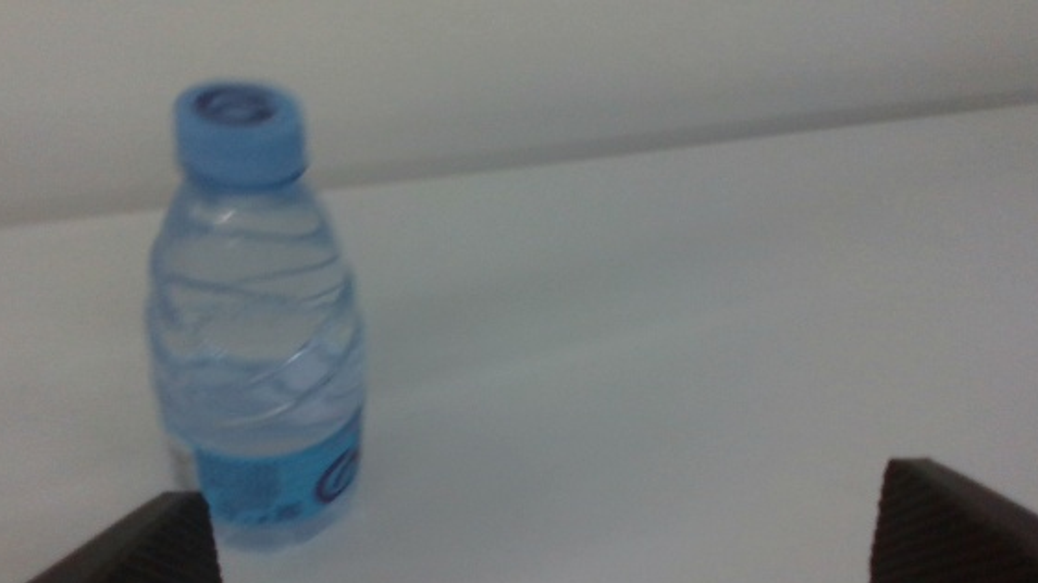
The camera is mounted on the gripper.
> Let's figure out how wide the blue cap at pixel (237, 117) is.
About 29 millimetres.
